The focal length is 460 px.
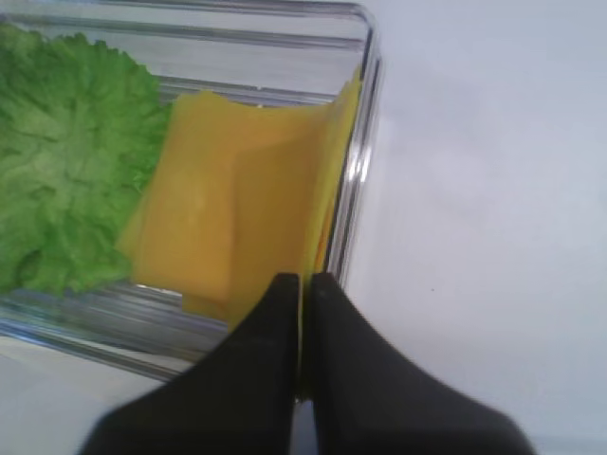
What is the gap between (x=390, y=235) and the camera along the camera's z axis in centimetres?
20.8

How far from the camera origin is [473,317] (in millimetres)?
196

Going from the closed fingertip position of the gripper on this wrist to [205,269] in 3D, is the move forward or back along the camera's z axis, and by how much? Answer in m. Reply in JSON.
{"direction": "forward", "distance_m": 0.069}

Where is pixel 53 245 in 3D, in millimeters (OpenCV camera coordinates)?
(-114, 15, 211)

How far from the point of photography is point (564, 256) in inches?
7.49

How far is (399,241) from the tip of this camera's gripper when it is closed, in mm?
95

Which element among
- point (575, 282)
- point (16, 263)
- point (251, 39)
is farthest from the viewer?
point (251, 39)

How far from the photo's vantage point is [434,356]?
0.651 ft

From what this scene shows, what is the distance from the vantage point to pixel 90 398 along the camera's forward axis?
235mm

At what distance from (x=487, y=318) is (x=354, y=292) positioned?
0.186 feet

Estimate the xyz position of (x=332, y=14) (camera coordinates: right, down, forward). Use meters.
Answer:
(0.013, -0.095, 0.222)

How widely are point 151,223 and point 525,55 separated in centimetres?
17.7

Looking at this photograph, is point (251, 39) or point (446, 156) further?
point (251, 39)

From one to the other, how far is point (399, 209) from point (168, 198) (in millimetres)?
102

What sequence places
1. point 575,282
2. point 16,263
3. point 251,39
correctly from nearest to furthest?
point 575,282
point 16,263
point 251,39

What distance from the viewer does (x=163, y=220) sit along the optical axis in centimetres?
19.8

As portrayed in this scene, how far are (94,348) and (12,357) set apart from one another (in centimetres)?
5.4

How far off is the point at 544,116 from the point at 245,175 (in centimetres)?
12.8

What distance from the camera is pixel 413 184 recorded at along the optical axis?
20.8 cm

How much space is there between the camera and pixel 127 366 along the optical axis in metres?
0.23

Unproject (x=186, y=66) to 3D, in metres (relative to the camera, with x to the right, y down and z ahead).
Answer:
(-0.061, -0.075, 0.237)

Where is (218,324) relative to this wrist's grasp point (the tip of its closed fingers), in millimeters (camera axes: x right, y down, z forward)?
(-38, 24, 83)

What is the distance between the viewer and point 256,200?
17.6 cm

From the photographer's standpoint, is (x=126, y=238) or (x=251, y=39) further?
(x=251, y=39)

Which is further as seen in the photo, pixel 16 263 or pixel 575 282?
pixel 16 263

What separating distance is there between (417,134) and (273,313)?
0.14m

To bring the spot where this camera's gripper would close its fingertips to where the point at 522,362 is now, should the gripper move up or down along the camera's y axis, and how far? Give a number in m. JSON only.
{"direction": "down", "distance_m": 0.036}
